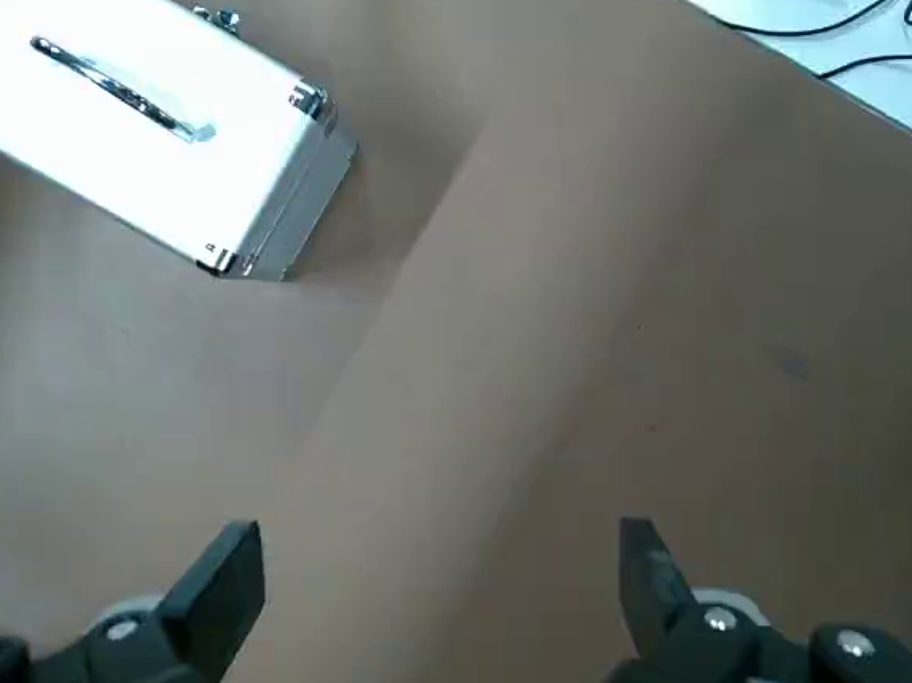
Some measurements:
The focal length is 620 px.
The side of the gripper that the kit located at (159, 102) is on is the left.
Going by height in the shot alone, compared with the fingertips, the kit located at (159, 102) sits higher.
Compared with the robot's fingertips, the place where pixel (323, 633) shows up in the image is lower.
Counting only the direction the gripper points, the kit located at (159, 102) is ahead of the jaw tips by 29.7 cm.
